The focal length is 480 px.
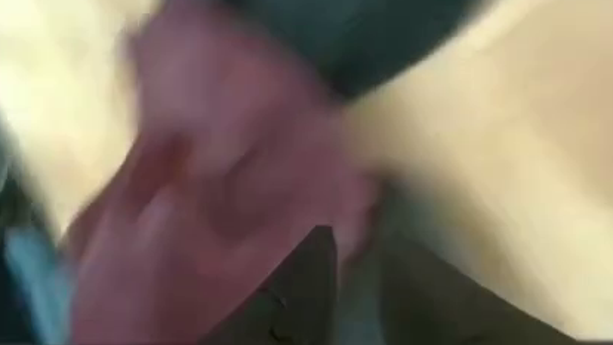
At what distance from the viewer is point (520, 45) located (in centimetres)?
22.3

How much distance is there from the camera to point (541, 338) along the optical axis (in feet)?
0.20

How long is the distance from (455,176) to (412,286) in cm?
18.2

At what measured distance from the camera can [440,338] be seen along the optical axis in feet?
0.22

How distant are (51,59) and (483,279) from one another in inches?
15.18

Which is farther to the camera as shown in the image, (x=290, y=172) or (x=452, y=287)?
(x=290, y=172)

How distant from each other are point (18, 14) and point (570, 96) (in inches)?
17.69

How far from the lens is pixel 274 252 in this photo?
9.57 inches

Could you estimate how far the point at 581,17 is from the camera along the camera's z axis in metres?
0.21

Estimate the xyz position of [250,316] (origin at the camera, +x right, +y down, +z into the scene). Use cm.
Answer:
(-0.7, 1.9, 6.6)

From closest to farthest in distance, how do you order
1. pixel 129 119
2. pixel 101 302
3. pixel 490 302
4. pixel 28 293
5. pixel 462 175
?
pixel 490 302, pixel 101 302, pixel 462 175, pixel 129 119, pixel 28 293

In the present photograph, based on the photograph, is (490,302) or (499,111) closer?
(490,302)

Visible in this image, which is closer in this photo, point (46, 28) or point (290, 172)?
point (290, 172)

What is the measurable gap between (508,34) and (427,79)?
44 mm

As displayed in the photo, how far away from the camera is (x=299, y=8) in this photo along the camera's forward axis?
0.734 ft

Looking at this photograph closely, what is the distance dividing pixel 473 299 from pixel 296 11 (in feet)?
0.60

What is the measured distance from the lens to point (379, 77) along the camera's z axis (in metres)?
0.26

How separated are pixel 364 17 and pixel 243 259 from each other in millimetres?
133

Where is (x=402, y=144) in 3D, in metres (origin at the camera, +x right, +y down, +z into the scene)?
(0.052, -0.015, 0.261)

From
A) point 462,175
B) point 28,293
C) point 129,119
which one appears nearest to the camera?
point 462,175

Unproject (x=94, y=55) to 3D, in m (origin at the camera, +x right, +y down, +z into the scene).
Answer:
(-0.170, -0.094, 0.384)

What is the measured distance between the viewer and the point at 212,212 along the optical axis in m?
0.25

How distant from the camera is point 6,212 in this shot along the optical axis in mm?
421
